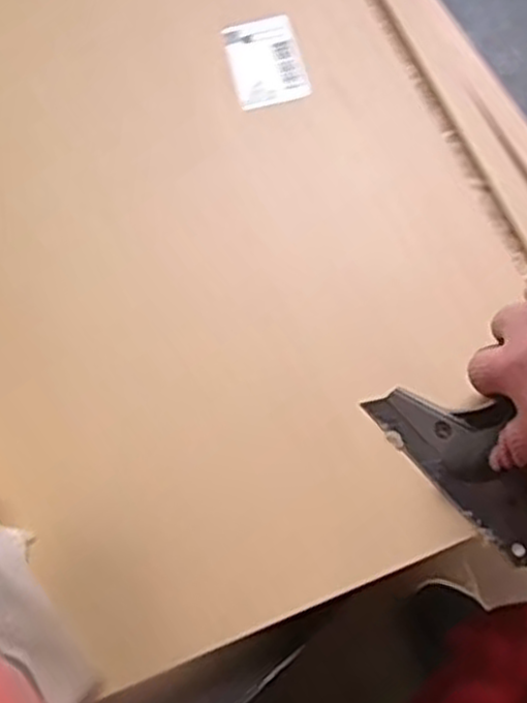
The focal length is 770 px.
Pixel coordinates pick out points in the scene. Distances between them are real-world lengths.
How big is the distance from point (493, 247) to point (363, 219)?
0.236 ft

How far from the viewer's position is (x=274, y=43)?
439 millimetres

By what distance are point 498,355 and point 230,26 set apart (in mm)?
264

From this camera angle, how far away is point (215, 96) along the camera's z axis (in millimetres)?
434

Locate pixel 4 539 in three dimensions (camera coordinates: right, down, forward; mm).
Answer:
(-117, 82, 364)

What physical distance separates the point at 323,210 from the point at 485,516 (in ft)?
0.588

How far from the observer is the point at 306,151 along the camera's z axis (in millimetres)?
429

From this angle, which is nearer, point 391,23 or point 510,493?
point 510,493

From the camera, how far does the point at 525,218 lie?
409mm

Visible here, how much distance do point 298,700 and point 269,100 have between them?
34.87 inches

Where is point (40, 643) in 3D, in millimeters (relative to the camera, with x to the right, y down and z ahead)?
(-95, 122, 352)

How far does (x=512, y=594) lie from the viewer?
1.139 m

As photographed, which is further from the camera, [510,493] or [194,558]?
[194,558]

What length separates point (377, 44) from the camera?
0.436 meters

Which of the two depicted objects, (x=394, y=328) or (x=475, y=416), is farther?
(x=394, y=328)

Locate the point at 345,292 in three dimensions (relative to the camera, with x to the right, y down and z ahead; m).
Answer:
(0.046, -0.034, 0.431)

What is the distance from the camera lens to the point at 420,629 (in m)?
1.087

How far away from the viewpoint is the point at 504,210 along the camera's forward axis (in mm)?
408

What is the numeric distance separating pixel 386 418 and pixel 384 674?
807 millimetres

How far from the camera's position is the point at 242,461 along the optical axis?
0.448 metres
